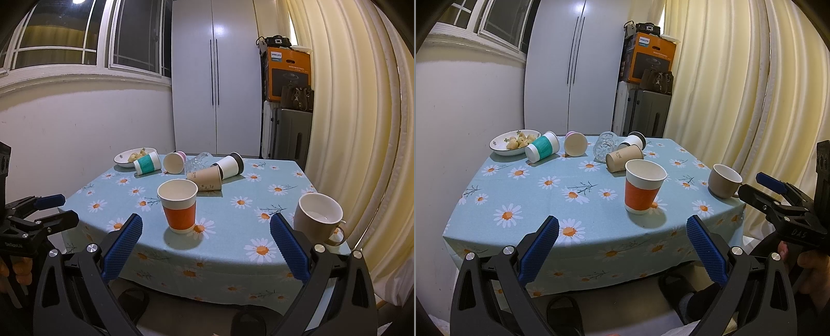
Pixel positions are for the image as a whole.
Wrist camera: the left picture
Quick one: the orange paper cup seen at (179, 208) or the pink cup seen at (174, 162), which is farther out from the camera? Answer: the pink cup
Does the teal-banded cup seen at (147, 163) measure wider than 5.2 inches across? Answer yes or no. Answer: no
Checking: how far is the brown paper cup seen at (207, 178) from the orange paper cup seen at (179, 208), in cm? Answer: approximately 16.6 centimeters
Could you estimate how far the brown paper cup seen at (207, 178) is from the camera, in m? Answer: approximately 0.415 meters
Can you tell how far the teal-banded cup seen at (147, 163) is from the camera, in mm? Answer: approximately 539 millimeters
